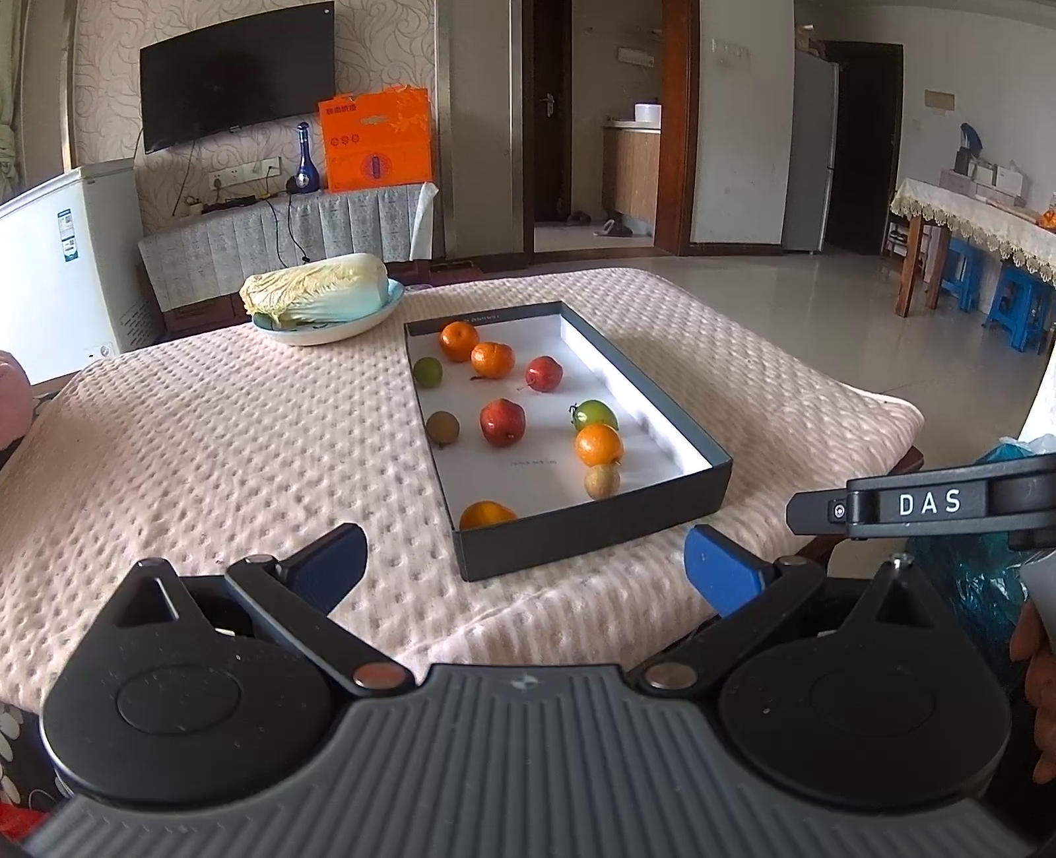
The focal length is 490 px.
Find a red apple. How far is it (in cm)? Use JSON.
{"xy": [544, 373], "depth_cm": 42.2}
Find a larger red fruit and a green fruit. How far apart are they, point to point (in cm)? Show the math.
Larger red fruit: at (500, 418), depth ≈ 35.3 cm
Green fruit: at (588, 412), depth ≈ 36.5 cm
Offset across the image ≈ 6.5 cm
Depth offset = 36.5 - 35.3 = 1.2 cm
Straight-line distance = √(offset across the image² + depth offset²) = √(6.5² + 1.2²) = 6.6 cm
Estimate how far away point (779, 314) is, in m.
2.04
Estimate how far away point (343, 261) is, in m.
0.56
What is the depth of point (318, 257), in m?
1.71
